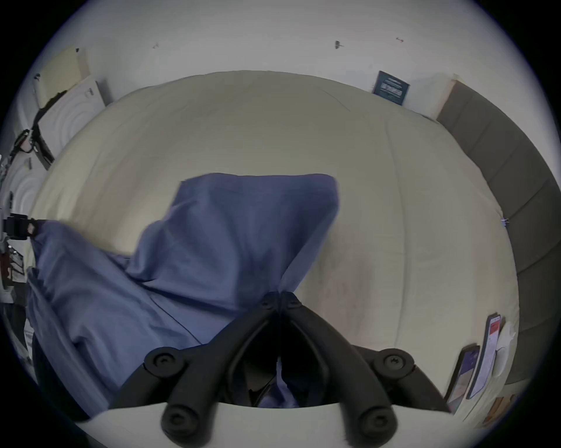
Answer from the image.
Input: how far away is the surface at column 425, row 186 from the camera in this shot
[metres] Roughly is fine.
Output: I'd say 0.19 m.
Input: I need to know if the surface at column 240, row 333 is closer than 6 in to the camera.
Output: Yes.
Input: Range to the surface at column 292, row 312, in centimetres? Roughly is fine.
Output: Approximately 8 cm.
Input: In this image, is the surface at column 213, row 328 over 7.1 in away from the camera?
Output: No.
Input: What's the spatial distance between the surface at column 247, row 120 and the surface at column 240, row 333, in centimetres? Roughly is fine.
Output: About 28 cm.
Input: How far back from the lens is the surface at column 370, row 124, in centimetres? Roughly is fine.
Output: It's 27 cm away.
